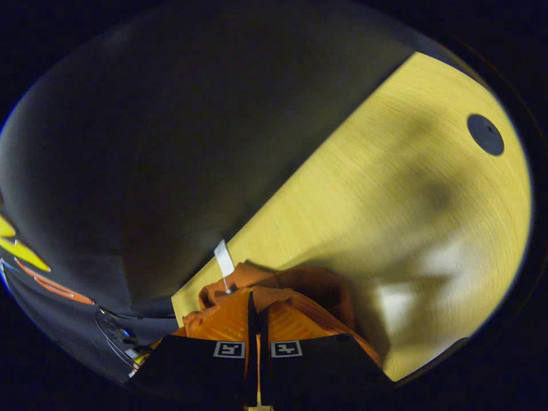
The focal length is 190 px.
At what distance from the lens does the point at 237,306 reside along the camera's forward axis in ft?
0.325

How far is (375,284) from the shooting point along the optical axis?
6.20 inches

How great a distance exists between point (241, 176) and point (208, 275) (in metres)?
0.326

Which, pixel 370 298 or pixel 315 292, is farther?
pixel 315 292

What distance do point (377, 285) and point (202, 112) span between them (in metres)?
0.254

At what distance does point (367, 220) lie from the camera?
7.27 inches

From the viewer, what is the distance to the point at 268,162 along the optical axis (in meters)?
0.231

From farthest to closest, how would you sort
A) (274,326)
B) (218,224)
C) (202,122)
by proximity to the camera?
(218,224) → (202,122) → (274,326)

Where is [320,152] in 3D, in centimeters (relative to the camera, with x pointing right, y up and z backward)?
(6.9, 8.7, -25.2)

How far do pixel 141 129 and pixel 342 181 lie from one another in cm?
22.5

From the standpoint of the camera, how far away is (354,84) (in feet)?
0.567

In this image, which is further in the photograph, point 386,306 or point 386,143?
point 386,143

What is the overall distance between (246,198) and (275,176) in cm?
5.8

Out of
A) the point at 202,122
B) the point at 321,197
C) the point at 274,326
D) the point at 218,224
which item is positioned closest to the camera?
the point at 274,326

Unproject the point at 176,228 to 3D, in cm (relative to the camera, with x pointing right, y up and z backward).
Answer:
(-14.4, -3.8, -24.1)

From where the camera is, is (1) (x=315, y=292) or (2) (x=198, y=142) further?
(1) (x=315, y=292)

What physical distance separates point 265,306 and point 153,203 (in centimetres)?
17.4

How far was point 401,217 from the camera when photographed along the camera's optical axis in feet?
0.514

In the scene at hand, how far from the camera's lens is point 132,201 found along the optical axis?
15.8cm

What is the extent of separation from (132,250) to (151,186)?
5.97 inches

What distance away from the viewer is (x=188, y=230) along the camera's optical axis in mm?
262

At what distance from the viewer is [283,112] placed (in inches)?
6.83

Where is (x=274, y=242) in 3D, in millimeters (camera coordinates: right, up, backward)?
(2, -66, -280)
